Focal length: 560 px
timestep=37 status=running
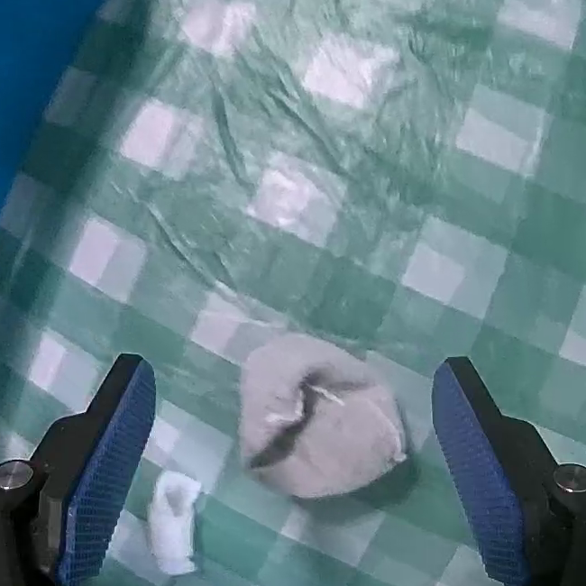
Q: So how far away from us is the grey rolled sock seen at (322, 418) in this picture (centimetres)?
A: 17 cm
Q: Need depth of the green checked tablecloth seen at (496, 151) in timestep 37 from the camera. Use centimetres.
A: 22 cm
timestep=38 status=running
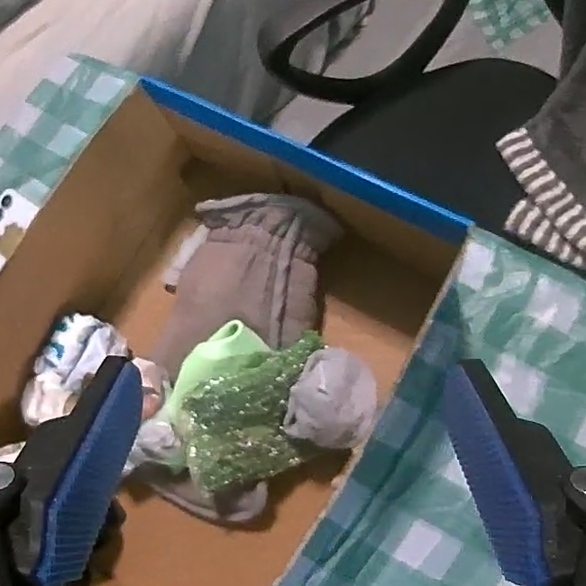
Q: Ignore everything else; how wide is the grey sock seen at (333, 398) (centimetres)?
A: 5 cm
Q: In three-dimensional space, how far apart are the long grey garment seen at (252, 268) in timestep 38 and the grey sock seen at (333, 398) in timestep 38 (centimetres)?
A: 10 cm
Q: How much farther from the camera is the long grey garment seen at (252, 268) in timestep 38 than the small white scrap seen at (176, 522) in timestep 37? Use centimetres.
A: 13 cm
